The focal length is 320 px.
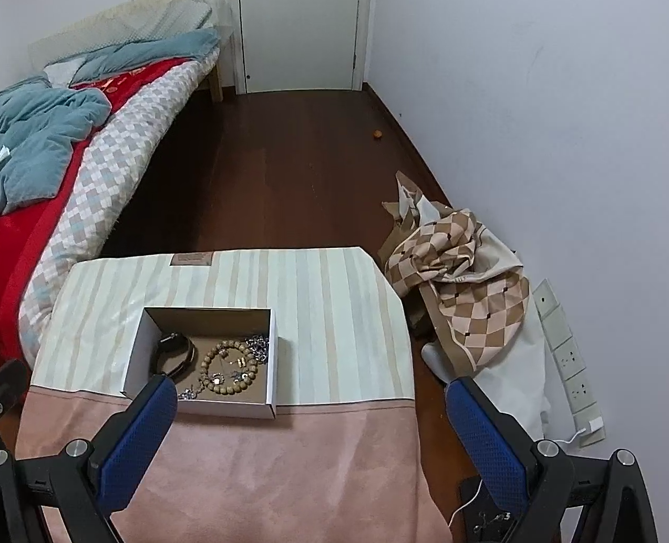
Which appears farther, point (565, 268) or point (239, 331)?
point (565, 268)

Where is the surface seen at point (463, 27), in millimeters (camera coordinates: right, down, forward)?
(485, -892, 861)

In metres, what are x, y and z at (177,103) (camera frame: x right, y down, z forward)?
(-0.605, -0.676, 1.051)

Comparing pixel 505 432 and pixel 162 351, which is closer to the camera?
pixel 505 432

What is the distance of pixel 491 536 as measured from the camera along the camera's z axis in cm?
53.2

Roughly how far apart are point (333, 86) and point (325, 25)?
50.4 cm

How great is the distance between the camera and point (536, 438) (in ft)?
1.878

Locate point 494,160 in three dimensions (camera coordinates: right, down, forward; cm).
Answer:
(51.7, -35.6, 90.6)

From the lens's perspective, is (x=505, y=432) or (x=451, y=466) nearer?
(x=505, y=432)

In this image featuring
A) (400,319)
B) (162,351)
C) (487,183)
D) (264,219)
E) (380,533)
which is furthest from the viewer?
(264,219)

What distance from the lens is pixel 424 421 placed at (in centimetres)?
78.6

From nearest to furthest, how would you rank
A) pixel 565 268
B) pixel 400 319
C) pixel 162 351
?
pixel 162 351, pixel 400 319, pixel 565 268

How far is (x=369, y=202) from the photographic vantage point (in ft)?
4.404

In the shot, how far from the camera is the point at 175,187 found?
1.331m

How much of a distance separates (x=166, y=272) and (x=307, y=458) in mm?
362

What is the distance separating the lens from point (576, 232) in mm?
608

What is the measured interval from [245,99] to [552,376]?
2.310 m

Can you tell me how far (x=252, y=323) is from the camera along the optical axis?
1.321ft

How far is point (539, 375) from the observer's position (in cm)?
66.7

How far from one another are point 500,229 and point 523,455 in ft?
3.311

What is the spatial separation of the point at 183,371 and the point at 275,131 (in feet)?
5.273

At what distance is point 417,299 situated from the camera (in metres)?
0.833

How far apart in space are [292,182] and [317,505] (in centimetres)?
128.3
